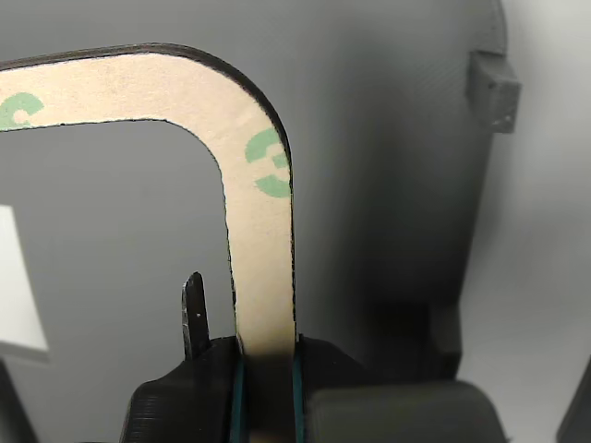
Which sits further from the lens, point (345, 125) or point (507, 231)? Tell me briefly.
The more distant is point (507, 231).

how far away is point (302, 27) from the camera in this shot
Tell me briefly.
I'd estimate 138 mm.

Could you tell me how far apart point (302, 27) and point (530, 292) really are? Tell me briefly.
Approximately 147 mm.

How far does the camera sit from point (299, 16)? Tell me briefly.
It's about 136 mm away.

